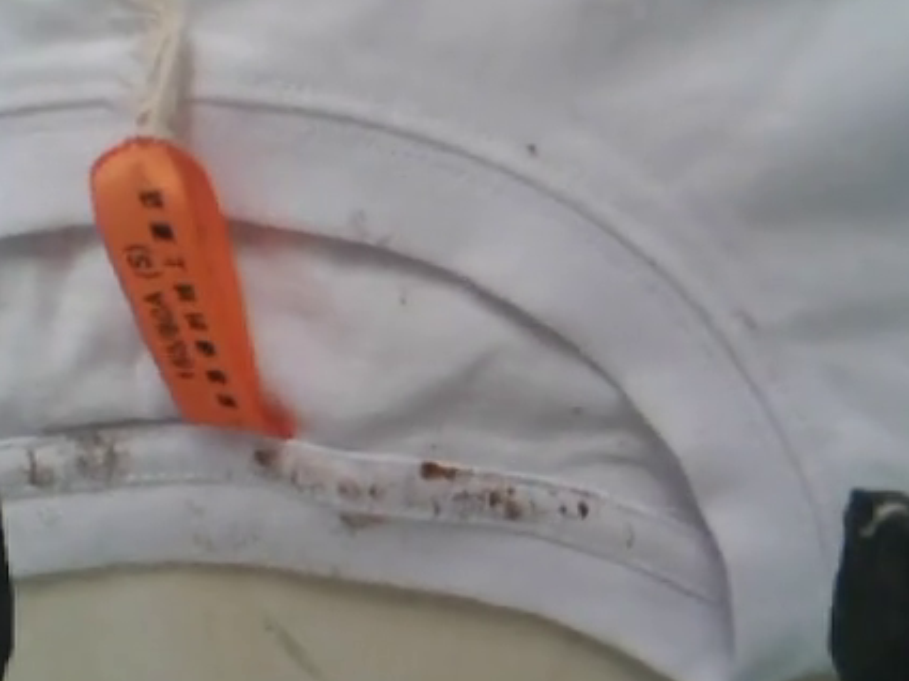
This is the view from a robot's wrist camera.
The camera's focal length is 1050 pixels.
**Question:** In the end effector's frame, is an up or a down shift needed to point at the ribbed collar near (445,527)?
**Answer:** Shift down.

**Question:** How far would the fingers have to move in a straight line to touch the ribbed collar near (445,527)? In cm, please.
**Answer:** It measures 5.0 cm.

